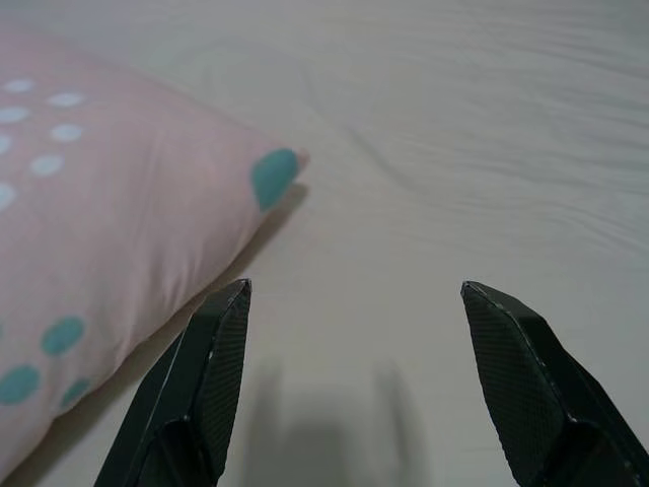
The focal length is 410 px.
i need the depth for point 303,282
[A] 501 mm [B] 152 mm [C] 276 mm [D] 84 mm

[C]

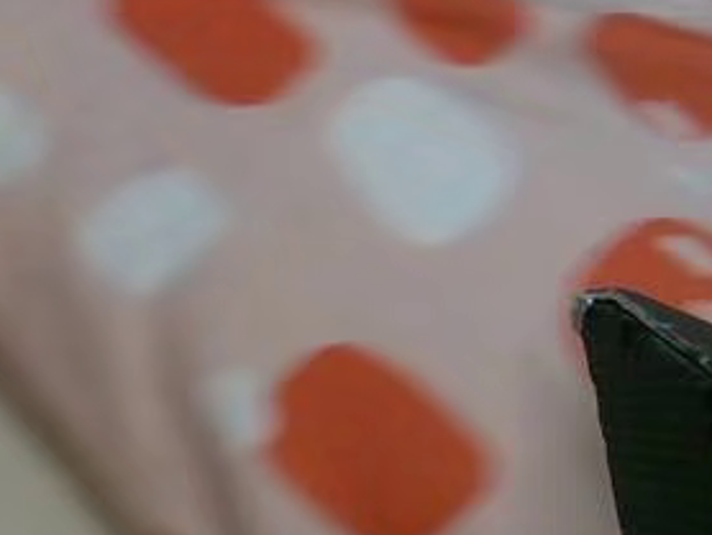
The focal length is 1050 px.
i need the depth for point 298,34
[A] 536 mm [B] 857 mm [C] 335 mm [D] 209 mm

[C]

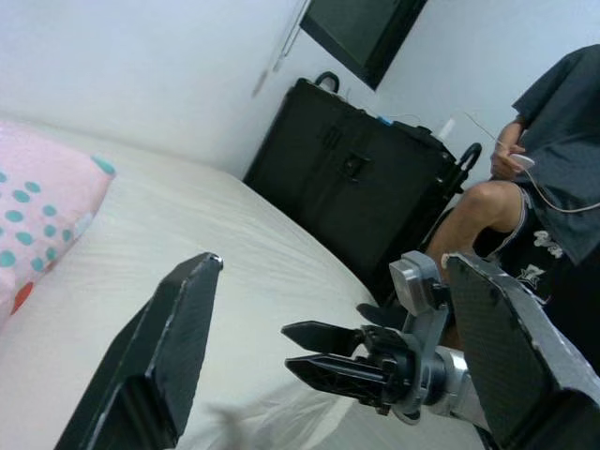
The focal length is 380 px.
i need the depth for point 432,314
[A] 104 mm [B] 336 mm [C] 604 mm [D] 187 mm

[B]

